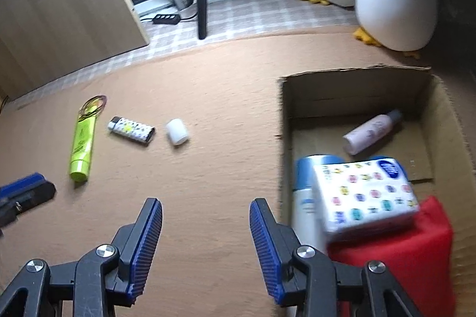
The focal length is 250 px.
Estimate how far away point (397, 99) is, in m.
0.197
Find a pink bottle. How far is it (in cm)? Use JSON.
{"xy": [373, 130], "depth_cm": 19.2}
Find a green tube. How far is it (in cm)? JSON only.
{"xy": [80, 150], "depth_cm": 32.7}
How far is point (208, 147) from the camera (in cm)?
27.9
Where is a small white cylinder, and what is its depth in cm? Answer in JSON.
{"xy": [177, 133], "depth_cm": 28.9}
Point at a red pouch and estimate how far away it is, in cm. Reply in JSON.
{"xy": [398, 259], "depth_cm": 10.4}
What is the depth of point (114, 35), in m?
0.425
